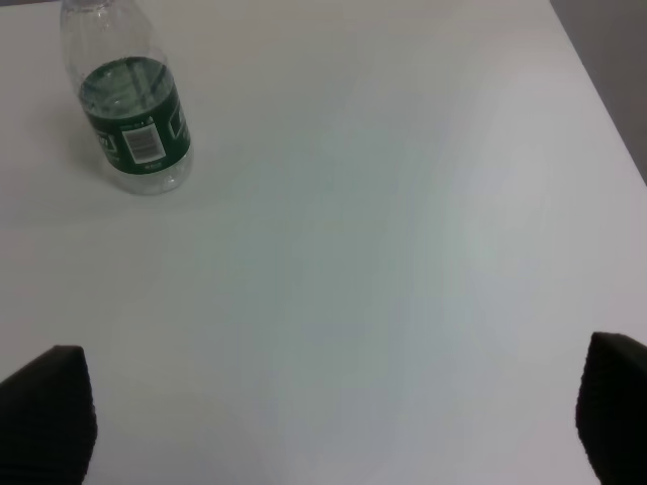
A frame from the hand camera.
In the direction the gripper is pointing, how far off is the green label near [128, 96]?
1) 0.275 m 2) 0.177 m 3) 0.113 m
1)
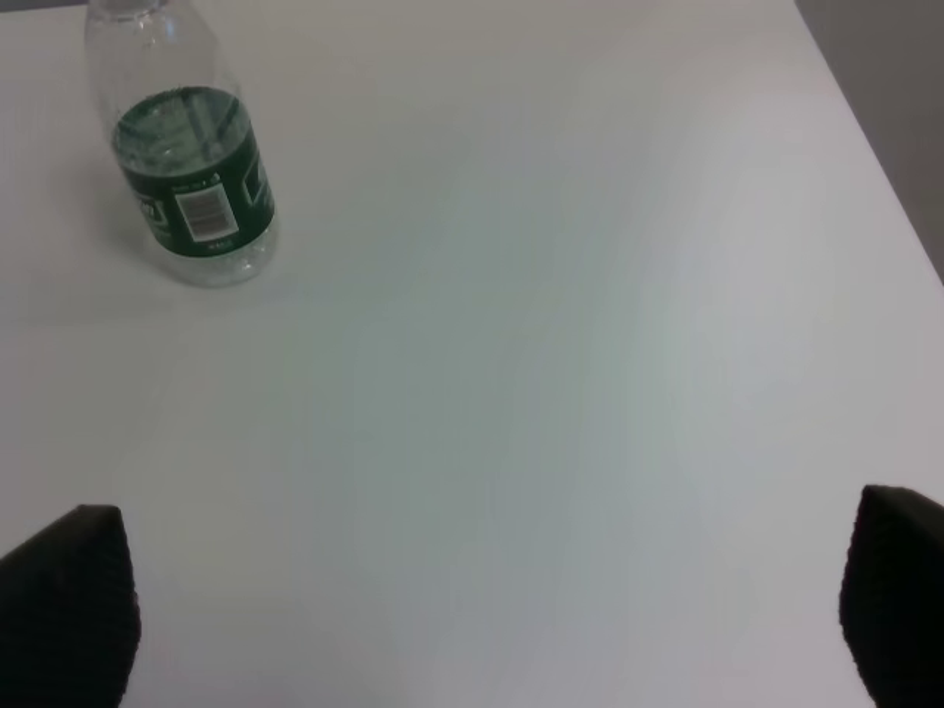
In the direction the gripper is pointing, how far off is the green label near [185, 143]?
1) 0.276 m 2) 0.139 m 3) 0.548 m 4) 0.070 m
1)
